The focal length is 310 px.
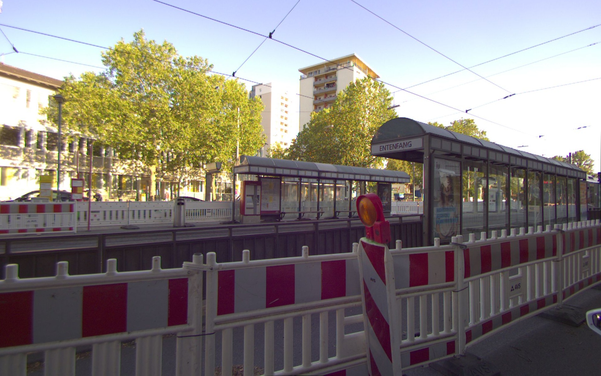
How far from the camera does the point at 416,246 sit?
6.38 metres

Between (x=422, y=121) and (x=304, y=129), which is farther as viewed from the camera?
(x=304, y=129)

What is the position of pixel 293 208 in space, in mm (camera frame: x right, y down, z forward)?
(-521, 988, 17036)

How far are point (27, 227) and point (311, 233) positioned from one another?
31.0 ft

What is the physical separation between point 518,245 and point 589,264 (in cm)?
254

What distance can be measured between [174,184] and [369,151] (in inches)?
1809

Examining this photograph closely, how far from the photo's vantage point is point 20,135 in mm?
29951

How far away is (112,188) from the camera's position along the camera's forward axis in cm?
3788

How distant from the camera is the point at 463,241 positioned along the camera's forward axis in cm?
909

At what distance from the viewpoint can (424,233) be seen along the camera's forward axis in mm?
6547

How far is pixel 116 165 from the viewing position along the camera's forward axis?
3808 centimetres

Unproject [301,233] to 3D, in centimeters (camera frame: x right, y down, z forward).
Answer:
(-2, 63, 470)

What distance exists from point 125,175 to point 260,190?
31.8m

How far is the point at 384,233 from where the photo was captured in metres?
5.82

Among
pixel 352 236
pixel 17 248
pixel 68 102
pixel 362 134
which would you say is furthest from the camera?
pixel 362 134

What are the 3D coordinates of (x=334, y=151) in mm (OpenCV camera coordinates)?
(5113, -6021, 50038)

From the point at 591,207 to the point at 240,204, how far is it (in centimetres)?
1701

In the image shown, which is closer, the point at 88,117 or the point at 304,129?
the point at 88,117

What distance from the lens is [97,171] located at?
3655cm

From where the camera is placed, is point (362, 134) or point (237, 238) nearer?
point (237, 238)

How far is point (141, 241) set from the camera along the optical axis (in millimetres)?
9416

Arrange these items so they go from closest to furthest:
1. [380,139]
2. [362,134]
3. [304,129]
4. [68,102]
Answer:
[380,139] < [68,102] < [362,134] < [304,129]

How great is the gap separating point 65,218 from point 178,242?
5.19 m
